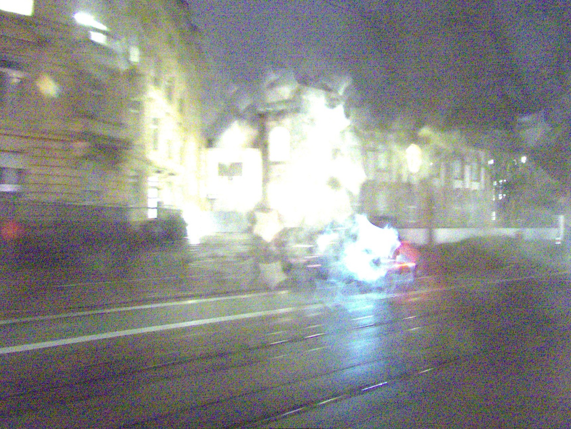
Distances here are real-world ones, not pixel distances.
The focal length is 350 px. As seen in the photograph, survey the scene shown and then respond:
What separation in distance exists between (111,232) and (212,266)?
8506 mm

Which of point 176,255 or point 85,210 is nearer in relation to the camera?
point 176,255

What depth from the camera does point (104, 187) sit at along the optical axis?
57.5ft

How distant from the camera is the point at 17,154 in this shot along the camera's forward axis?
1530cm

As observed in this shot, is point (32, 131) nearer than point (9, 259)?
No

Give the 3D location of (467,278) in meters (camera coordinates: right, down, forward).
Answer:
(4.74, 1.61, 8.95)

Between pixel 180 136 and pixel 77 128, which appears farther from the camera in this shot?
pixel 180 136

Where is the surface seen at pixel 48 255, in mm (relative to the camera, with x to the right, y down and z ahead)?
(-7882, 1319, 12078)

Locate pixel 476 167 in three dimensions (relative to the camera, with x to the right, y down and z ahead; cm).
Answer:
(1721, -408, 3101)

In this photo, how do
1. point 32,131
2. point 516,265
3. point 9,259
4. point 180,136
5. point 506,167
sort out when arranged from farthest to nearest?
1. point 506,167
2. point 180,136
3. point 32,131
4. point 516,265
5. point 9,259

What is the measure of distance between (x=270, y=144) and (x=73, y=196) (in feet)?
37.3

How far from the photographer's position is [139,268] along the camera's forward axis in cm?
1011

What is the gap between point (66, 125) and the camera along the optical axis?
15948mm

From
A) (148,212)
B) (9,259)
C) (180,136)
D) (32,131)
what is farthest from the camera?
(180,136)

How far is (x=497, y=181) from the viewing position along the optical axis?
3442 centimetres

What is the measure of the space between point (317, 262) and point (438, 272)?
14.4 ft

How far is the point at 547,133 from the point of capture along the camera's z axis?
753 inches

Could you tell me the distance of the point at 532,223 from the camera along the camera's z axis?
78.3 ft

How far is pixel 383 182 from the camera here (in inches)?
992

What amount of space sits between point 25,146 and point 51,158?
39.2 inches

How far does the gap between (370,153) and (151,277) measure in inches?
755

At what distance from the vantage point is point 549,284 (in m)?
7.89

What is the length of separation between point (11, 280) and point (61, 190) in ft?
28.0
